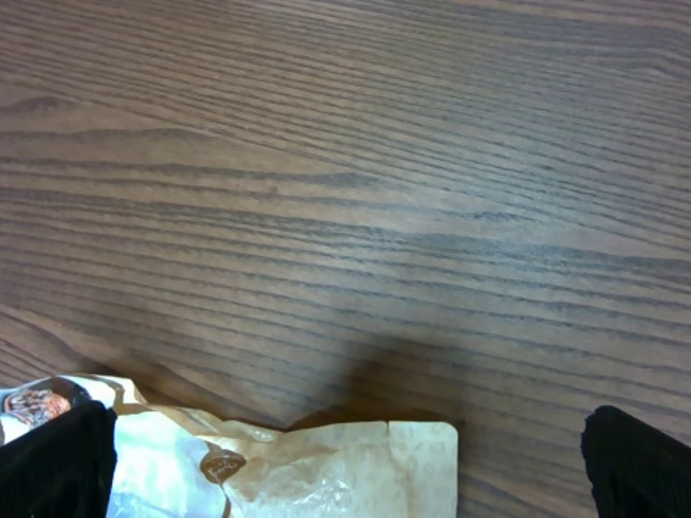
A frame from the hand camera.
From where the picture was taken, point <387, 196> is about 9.0 in away.
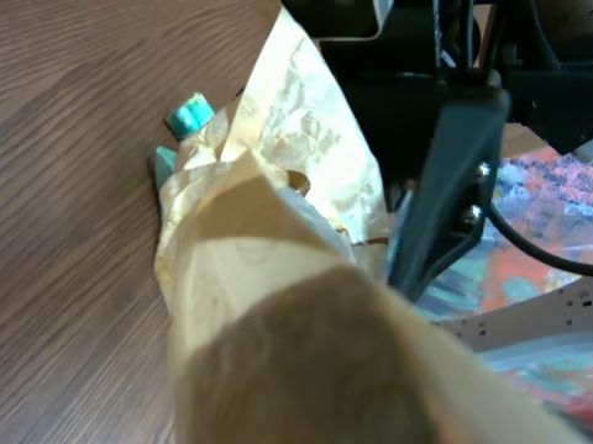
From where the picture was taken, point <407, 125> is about 6.5 in away.
